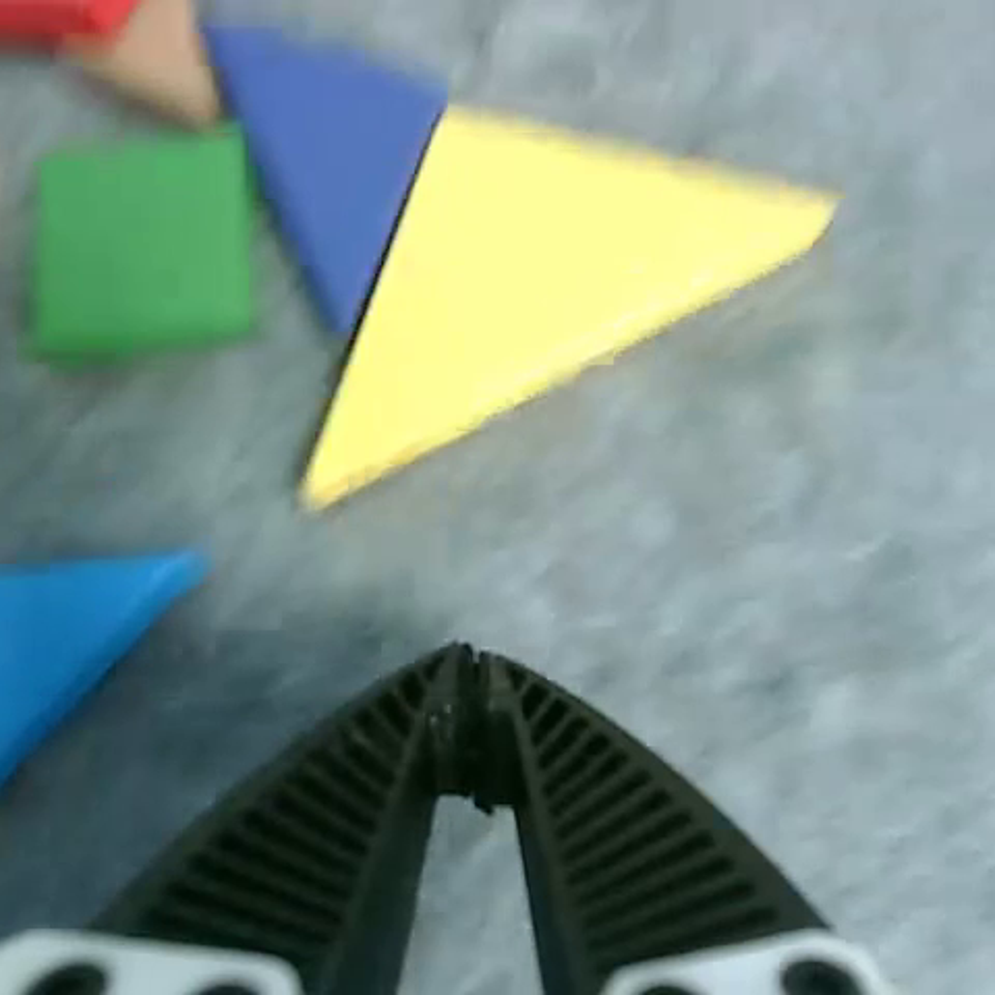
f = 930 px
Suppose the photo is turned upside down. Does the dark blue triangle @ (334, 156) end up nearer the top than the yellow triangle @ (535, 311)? No.
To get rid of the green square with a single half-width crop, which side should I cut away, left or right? Left.
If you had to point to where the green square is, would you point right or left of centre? Left.
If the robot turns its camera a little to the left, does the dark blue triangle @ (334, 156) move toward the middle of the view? Yes.
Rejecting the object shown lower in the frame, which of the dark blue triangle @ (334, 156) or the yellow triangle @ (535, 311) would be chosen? The dark blue triangle.
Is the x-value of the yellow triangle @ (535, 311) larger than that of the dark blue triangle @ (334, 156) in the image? Yes.
